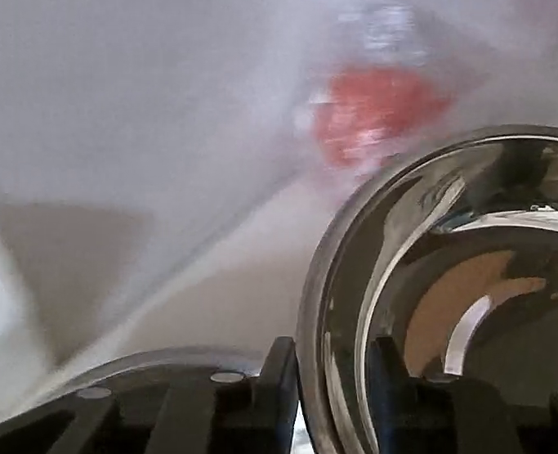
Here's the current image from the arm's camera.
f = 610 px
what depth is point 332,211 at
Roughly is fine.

12 inches.

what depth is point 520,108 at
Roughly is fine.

9 inches.

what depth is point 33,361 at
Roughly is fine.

9 inches.

